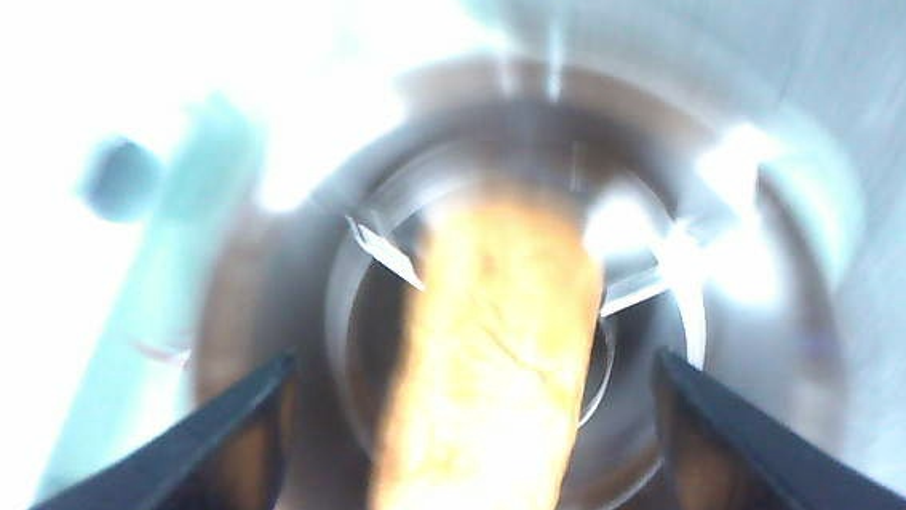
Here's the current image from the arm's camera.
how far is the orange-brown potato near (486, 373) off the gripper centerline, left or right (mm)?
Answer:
Right by 2 mm
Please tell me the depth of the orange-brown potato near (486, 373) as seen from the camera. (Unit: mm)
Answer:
167 mm
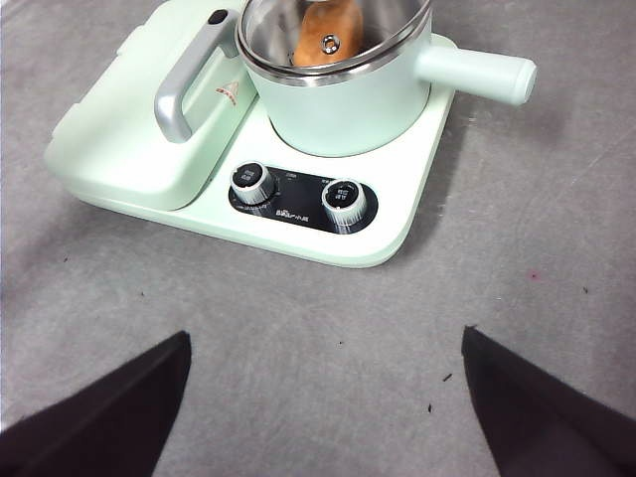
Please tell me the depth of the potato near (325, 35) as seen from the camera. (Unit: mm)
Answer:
351 mm
